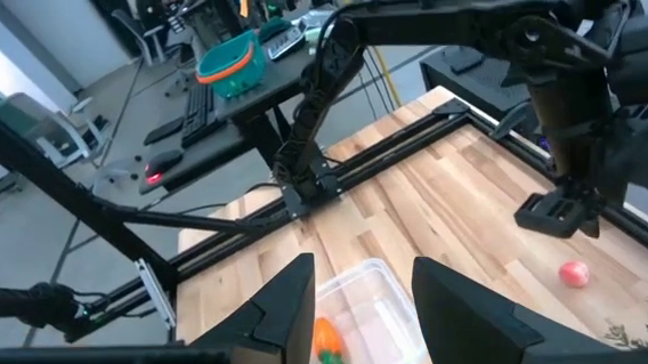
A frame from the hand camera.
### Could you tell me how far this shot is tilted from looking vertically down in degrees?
around 53 degrees

